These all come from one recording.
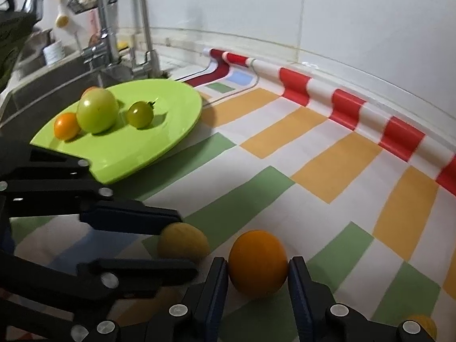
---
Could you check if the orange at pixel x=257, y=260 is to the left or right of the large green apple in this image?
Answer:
right
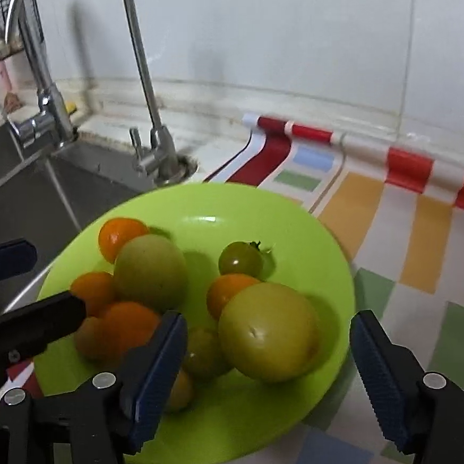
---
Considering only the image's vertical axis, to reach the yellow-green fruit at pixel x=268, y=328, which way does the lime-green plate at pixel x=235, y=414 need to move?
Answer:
up
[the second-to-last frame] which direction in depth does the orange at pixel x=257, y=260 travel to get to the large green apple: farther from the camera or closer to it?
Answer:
farther
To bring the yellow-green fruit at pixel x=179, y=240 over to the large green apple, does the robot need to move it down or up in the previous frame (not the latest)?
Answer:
up
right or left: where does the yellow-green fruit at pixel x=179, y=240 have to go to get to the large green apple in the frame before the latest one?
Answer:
left
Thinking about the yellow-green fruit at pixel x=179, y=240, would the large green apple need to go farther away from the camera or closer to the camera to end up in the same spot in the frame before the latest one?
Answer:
closer
